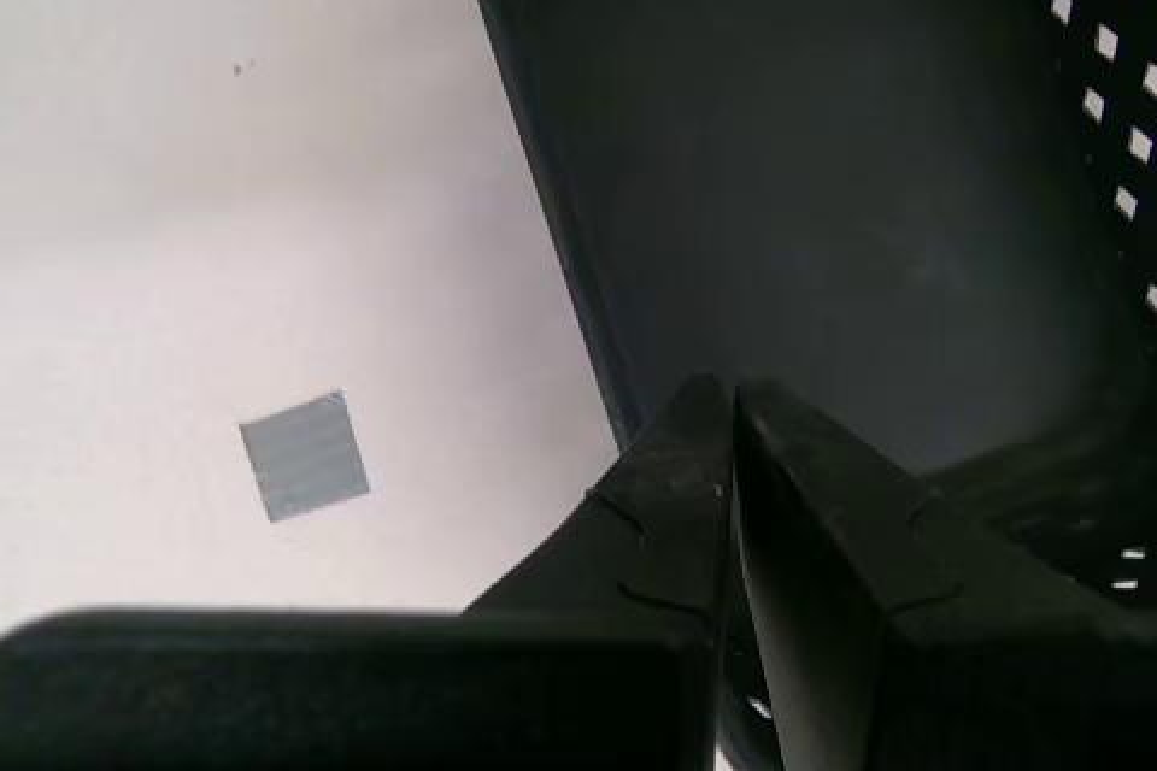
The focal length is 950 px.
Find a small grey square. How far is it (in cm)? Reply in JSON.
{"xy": [307, 456], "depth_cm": 21.0}
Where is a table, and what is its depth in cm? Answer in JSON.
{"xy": [90, 34], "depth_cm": 21.0}
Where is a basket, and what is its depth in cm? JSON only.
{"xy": [907, 131], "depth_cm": 22.3}
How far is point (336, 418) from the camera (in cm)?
21.1
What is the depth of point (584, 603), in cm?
5.7
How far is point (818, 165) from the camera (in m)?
0.221
